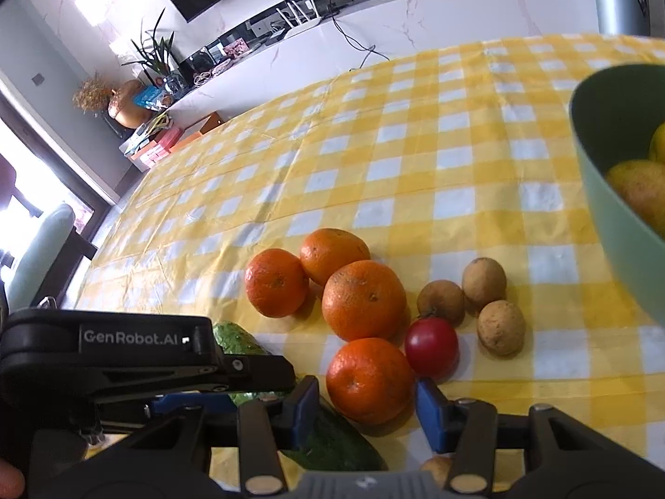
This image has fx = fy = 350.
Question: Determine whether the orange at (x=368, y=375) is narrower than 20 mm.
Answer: no

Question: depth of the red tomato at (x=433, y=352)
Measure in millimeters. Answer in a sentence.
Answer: The red tomato at (x=433, y=352) appears at a camera distance of 169 mm.

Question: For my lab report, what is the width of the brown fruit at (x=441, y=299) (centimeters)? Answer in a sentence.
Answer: The breadth of the brown fruit at (x=441, y=299) is about 2.5 cm.

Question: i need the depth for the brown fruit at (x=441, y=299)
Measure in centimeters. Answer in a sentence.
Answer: The distance from the camera to the brown fruit at (x=441, y=299) is 18.1 cm.

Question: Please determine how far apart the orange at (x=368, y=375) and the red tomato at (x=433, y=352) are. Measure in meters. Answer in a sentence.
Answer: The distance of the orange at (x=368, y=375) from the red tomato at (x=433, y=352) is about 0.035 m.

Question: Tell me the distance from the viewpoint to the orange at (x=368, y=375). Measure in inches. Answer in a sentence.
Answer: The orange at (x=368, y=375) sits 6.2 in from the camera.

